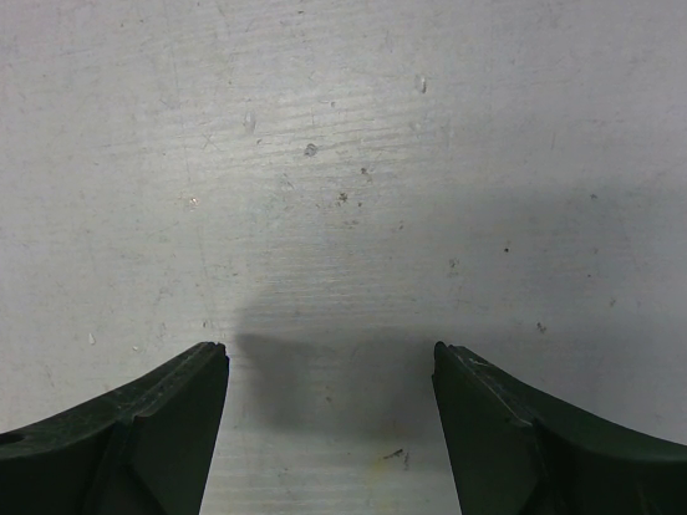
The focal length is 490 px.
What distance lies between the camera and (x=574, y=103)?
0.456ft

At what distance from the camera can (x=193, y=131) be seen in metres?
0.16

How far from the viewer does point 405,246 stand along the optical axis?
0.15 m

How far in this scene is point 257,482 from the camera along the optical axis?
166 mm

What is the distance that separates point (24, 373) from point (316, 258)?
0.389 ft

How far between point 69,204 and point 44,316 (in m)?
0.04

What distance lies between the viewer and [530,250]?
0.475 feet

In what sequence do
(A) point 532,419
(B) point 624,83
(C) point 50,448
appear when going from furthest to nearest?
1. (B) point 624,83
2. (A) point 532,419
3. (C) point 50,448

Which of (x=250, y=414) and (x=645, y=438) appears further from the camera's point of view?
(x=250, y=414)

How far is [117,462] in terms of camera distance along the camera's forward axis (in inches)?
2.92

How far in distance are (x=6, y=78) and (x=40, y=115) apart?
1.7 cm

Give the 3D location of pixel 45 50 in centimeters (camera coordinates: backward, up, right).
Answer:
(-16.0, 6.9, -9.9)

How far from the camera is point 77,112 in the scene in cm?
16.1

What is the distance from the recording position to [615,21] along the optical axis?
13.5 cm

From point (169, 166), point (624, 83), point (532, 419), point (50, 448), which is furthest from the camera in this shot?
point (169, 166)

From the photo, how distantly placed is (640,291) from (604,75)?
62 millimetres

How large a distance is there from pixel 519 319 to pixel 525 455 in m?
0.07

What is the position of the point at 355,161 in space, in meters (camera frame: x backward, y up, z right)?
(-0.149, 0.029, 0.004)

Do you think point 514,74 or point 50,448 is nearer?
point 50,448

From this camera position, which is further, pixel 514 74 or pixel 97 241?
pixel 97 241

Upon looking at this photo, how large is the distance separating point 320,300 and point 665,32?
121 mm

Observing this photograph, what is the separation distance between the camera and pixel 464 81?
14.3 centimetres

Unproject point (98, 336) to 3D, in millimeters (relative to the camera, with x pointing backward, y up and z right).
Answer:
(-168, -28, -86)
